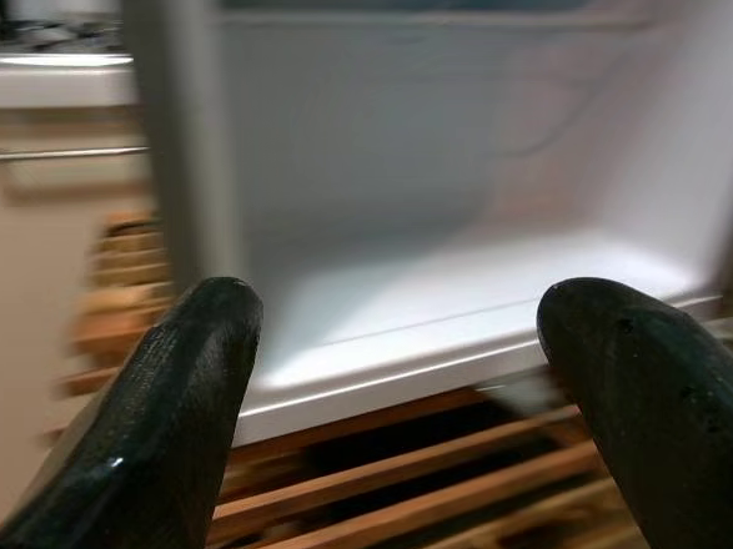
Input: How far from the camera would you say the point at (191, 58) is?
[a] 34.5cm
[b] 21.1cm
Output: b
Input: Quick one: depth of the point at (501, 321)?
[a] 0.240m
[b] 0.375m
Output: b
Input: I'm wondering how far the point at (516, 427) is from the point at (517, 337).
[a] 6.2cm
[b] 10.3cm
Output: a
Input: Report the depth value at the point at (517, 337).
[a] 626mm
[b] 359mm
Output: b
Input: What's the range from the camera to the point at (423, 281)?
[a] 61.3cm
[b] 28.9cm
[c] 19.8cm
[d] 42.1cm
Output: d
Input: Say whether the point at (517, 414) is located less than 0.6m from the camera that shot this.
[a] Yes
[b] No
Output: a
